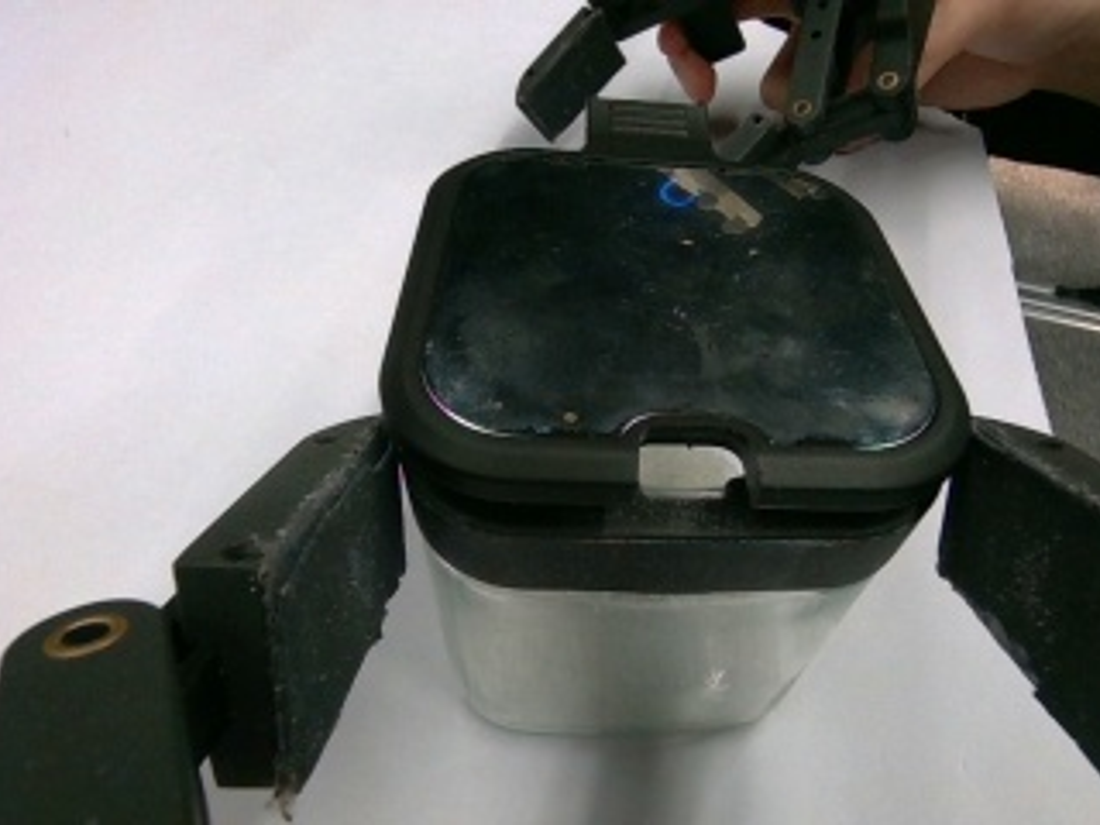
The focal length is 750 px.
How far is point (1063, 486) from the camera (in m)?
0.078
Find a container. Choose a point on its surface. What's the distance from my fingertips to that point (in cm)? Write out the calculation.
Where the fingertips would meet: pixel (676, 455), depth ≈ 11.2 cm
Container: pixel (661, 317), depth ≈ 8.6 cm
Ahead = object depth − fingertip depth = 8.6 − 11.2 = -2.6 cm
Right of the fingertips ≈ -0.4 cm
Down from the fingertips ≈ -1.7 cm
Straight-line distance = √(ahead² + right² + down²) = √((-2.6)² + (-0.4)² + (-1.7)²) = 3.1 cm
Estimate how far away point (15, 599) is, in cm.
16.1
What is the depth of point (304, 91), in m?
0.304
